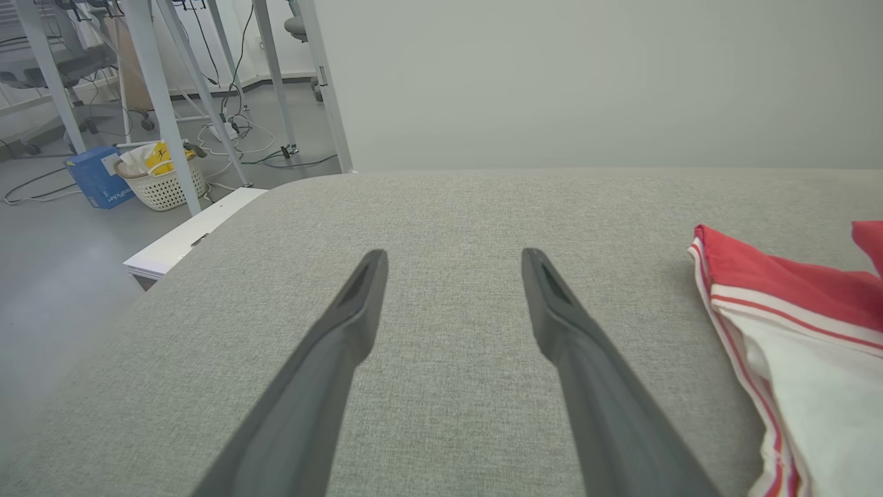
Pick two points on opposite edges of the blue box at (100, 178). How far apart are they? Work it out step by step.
Physical size ≈ 22.8 cm
Edges: (89, 150), (112, 207)
Size in the image = sqrt((112 - 89)^2 + (207 - 150)^2) = 61 px
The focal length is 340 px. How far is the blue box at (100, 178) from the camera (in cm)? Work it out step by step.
Depth = focal length * physical size / size in the image = 340 * 22.8 / 61 = 127.1 cm
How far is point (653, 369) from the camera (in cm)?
19.3
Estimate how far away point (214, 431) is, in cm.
19.0
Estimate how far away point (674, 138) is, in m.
0.596
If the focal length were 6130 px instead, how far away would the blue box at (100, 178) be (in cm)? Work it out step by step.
Depth = focal length * physical size / size in the image = 6130 * 22.8 / 61 = 2291.2 cm
